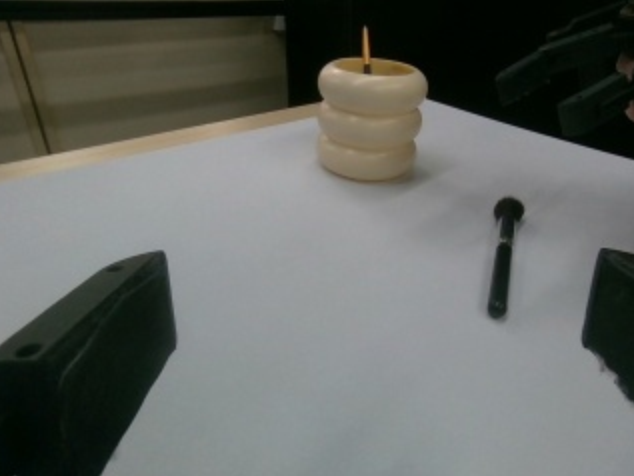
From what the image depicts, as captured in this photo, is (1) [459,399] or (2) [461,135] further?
(2) [461,135]

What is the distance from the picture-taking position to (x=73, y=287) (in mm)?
274

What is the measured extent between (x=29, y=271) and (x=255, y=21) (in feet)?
5.42

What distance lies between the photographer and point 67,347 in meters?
0.06

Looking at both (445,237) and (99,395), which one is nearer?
(99,395)

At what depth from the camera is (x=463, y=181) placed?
434 mm

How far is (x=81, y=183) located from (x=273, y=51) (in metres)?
1.59

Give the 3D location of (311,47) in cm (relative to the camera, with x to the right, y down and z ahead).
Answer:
(-1.8, -63.2, 143.5)

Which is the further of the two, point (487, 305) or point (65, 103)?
point (65, 103)

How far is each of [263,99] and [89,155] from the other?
1456mm

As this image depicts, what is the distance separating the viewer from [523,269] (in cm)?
31.0

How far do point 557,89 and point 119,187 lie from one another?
2.788ft

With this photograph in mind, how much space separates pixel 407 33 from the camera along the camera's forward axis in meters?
1.12

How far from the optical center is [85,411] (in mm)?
65

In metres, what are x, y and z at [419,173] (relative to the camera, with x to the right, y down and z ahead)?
(0.106, -0.067, 0.445)

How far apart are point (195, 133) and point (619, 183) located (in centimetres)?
50.4

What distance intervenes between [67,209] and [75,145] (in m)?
1.28

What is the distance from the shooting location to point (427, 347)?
0.24m

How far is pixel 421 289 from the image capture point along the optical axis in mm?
286

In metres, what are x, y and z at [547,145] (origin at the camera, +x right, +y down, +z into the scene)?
(0.293, -0.118, 0.538)

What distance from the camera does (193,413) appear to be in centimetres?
20.2

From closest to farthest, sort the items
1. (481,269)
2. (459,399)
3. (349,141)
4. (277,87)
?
(459,399), (481,269), (349,141), (277,87)

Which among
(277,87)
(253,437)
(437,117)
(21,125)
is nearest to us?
(253,437)
